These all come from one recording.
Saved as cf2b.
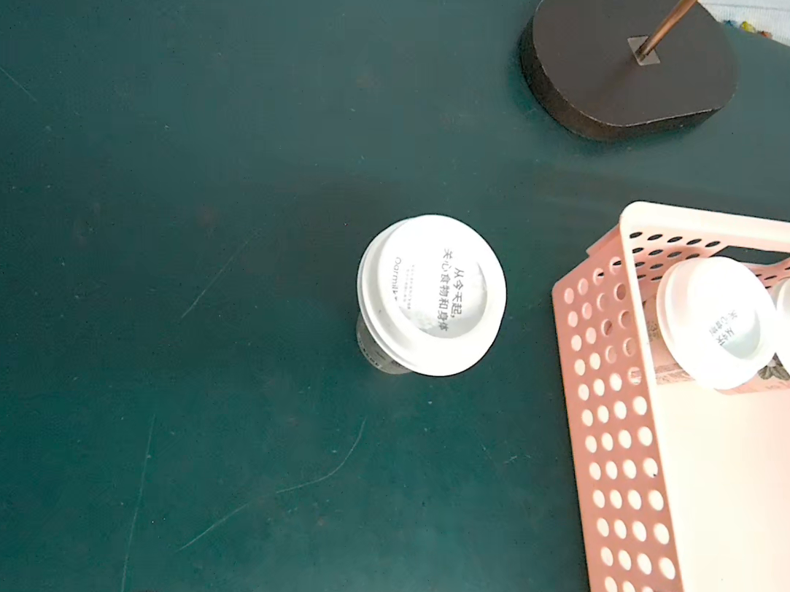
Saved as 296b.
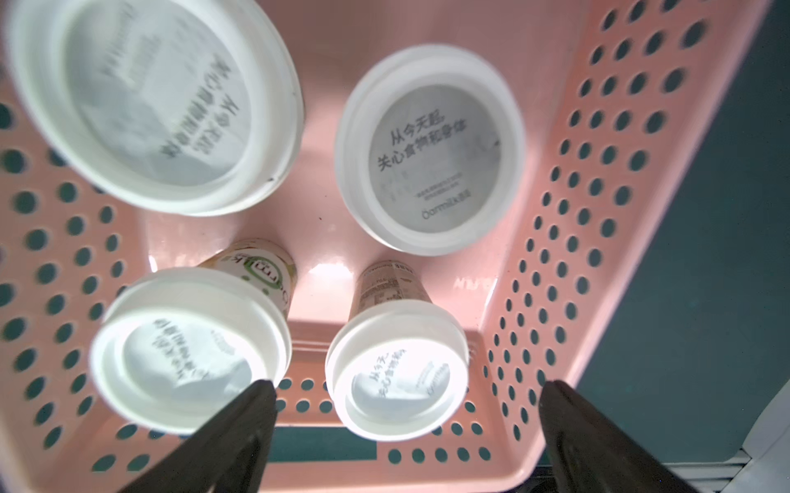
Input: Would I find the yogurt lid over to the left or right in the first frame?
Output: right
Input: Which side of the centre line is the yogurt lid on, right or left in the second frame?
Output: left
